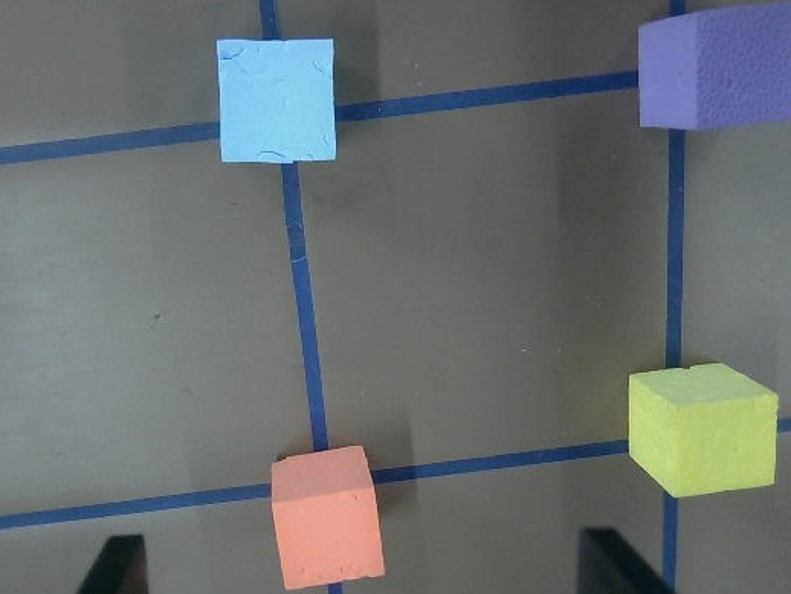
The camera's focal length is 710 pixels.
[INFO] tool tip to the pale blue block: 26.0 centimeters.
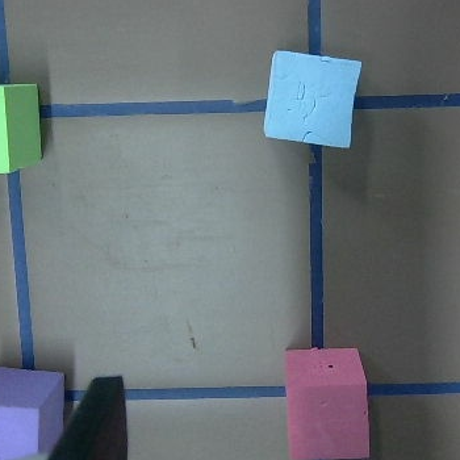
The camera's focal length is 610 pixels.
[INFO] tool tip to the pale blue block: 27.7 centimeters.
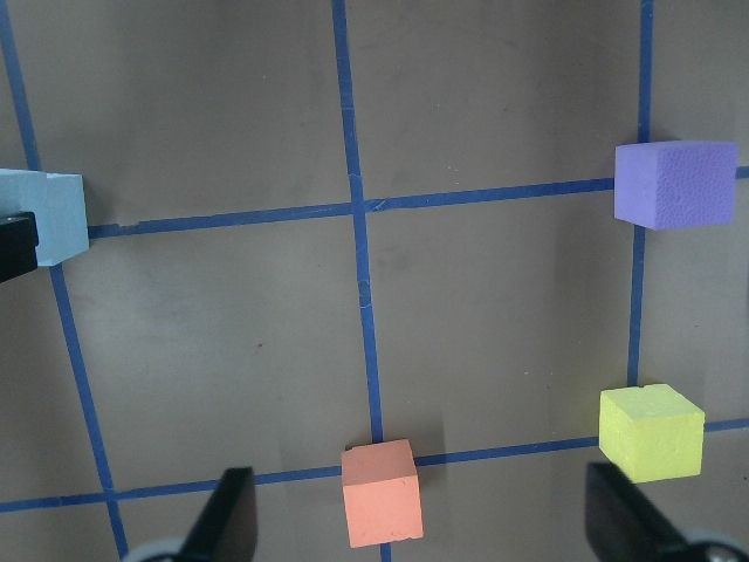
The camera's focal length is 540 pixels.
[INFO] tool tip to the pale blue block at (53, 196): 34.2 centimeters.
